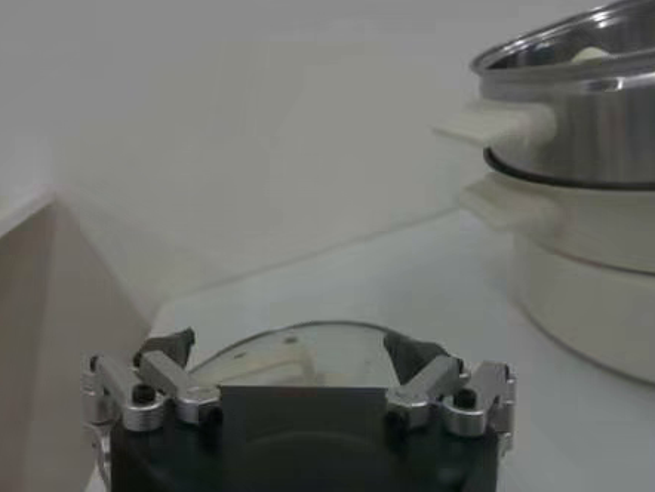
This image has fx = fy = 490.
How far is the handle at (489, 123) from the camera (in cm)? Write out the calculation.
Real size ~ 7.1 cm
Edges: (446, 123), (556, 123)
Apparent size = 556 - 446 = 110 px
Distance from the camera = focal length * real size / apparent size = 490 * 7.1 / 110 = 31.6 cm
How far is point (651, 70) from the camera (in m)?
0.24
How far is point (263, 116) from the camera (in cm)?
62.6
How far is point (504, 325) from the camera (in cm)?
42.9
